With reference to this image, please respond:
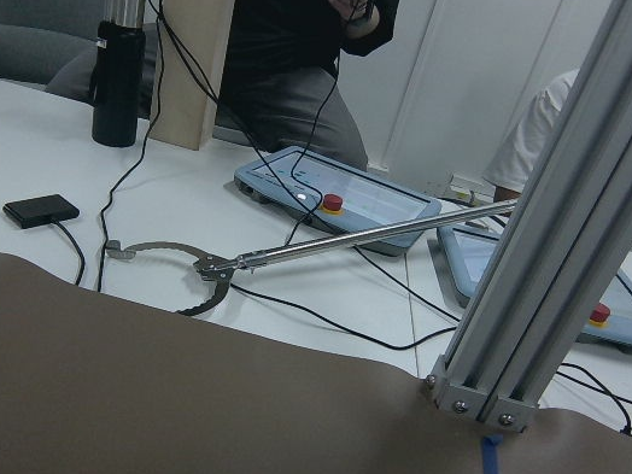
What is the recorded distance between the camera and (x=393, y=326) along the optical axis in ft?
2.177

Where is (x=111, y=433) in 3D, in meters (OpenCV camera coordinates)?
(-0.112, 0.108, 0.299)

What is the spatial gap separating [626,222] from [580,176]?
0.038 m

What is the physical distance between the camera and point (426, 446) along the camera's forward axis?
0.355m

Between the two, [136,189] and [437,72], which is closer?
[136,189]

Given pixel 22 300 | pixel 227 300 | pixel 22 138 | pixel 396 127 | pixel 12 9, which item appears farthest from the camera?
pixel 396 127

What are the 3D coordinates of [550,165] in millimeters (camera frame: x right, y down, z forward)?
(129, -39, 315)

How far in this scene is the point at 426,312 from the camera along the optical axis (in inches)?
27.95

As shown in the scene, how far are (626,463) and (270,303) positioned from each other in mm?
372

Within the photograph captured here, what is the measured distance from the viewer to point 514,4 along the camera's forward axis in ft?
6.591

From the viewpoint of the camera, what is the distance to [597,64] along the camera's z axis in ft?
0.977

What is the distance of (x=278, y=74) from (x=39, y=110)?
0.493 metres

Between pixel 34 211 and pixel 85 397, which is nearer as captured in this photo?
pixel 85 397

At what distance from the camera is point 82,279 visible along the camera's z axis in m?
0.585

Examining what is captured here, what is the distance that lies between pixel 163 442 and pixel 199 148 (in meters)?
0.750

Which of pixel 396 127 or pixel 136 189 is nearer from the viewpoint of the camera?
pixel 136 189

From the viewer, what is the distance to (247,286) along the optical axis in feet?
2.159

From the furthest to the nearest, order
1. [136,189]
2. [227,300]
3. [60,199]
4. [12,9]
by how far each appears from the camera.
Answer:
[12,9] → [136,189] → [60,199] → [227,300]

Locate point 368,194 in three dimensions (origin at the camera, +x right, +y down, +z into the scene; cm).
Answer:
(8.5, -6.9, 92.1)

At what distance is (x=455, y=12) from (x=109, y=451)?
6.758ft

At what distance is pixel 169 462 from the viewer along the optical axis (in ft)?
0.963

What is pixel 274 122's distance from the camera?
1191 millimetres

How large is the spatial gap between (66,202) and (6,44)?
1.500m
